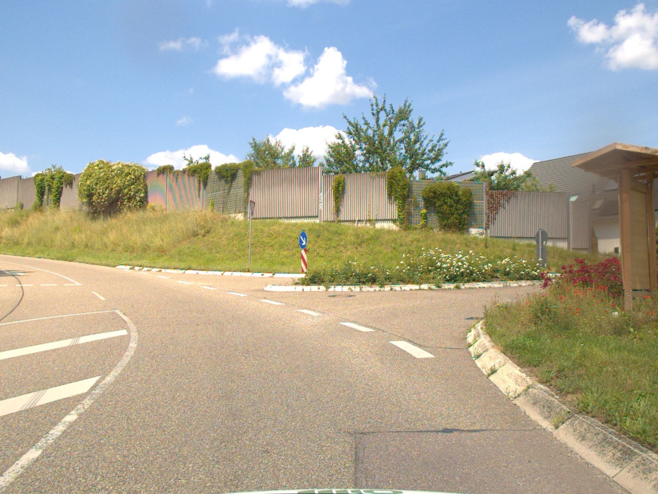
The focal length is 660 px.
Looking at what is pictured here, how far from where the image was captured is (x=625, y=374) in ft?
20.5

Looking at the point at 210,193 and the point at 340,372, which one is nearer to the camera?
the point at 340,372

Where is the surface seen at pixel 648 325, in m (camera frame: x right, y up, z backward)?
(4.25, -0.99, -8.93)

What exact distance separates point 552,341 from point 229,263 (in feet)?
90.6

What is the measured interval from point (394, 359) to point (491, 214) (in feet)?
104

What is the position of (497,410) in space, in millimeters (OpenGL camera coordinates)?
(1546, -1432, -6146)

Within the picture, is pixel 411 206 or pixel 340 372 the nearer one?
pixel 340 372

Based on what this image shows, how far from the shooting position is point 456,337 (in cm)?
1044

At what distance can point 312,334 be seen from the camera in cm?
1111

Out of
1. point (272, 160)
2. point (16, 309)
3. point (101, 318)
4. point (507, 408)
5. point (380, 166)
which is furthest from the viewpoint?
point (272, 160)

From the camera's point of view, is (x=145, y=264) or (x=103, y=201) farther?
(x=103, y=201)

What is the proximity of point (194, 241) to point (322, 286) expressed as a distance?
20.0 m

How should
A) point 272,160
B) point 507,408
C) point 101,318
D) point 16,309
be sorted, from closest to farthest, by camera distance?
point 507,408 < point 101,318 < point 16,309 < point 272,160

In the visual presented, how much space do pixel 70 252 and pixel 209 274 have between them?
23.4 meters

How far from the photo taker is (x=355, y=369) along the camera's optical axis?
7916 mm

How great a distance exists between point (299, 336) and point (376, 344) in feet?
4.95

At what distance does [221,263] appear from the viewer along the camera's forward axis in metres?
34.4

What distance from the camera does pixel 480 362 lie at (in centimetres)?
812

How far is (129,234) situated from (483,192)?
2313cm

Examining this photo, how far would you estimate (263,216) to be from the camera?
137ft

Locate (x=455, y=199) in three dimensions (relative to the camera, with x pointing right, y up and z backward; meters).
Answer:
(7.34, 2.65, -38.67)

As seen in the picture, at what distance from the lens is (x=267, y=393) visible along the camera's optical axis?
22.0 feet

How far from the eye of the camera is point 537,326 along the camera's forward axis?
9.82m
